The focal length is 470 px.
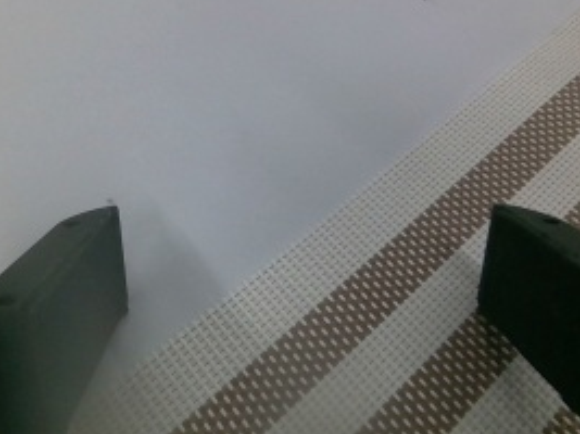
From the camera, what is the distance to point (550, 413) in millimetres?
84

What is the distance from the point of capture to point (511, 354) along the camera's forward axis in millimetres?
88

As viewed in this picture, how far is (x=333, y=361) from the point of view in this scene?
0.328ft

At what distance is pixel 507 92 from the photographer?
135 millimetres

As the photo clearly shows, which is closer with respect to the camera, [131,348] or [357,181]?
[131,348]

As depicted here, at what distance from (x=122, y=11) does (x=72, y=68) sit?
0.087 ft

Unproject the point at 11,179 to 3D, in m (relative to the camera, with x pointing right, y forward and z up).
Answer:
(-0.070, 0.115, 0.010)

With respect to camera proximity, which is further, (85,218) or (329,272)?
(329,272)

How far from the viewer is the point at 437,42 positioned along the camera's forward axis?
14.4cm

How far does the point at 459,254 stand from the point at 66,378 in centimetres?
8.6

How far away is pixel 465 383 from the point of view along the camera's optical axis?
10.0 cm

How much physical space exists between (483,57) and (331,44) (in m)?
0.04

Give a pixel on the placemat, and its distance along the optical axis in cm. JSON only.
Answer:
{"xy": [476, 183], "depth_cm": 12.2}

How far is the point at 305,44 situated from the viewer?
5.55 inches

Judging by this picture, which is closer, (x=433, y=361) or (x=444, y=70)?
(x=433, y=361)

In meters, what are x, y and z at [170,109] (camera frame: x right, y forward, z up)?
(-0.033, 0.127, 0.030)

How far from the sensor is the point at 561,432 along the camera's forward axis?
8.3cm

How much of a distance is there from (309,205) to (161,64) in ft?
0.20
